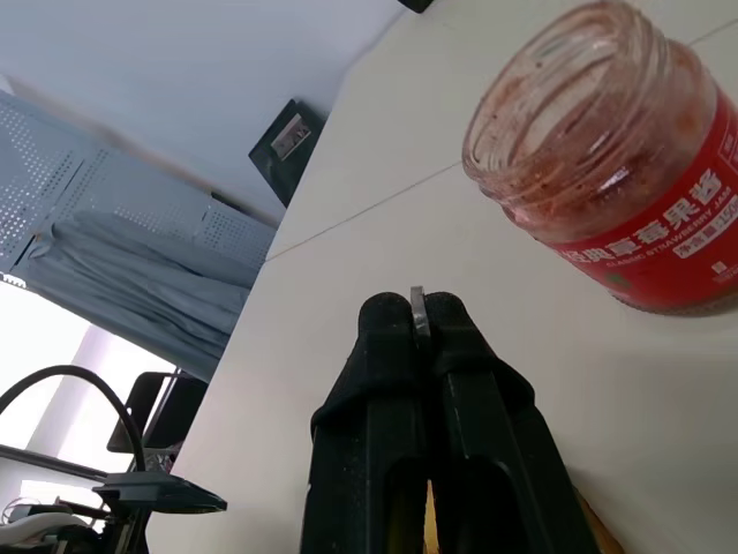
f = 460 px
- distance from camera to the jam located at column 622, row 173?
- 0.108 meters.
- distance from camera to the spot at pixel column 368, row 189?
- 0.453 meters.
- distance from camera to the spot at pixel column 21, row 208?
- 1.178 meters.
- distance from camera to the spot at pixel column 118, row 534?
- 0.230 meters.
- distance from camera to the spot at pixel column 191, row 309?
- 1.300 meters.
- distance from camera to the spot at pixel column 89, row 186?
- 1.277 meters.
